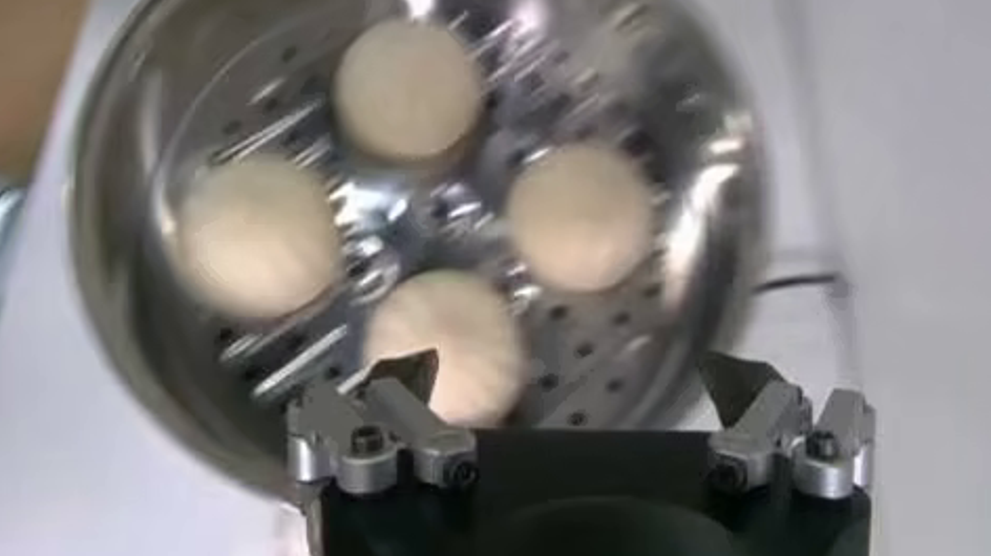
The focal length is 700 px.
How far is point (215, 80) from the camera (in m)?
0.373
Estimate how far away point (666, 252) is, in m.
0.371
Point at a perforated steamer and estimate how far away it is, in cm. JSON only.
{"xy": [120, 181], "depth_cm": 30.8}
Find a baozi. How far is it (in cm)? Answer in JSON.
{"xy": [410, 89], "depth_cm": 35.5}
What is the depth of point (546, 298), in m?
0.365
